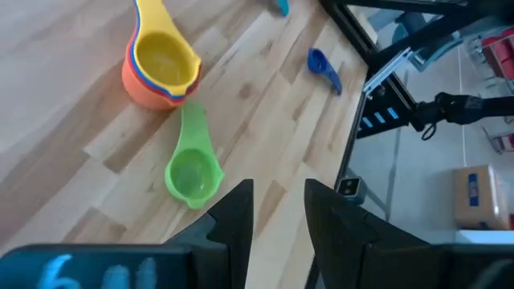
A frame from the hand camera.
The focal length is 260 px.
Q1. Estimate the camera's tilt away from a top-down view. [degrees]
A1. Around 40°.

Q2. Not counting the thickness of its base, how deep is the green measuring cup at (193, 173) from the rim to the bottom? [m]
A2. Around 0.020 meters.

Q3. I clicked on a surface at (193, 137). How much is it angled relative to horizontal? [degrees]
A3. Around 20°.

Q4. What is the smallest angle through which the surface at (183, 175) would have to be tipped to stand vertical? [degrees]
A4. Around 86°.

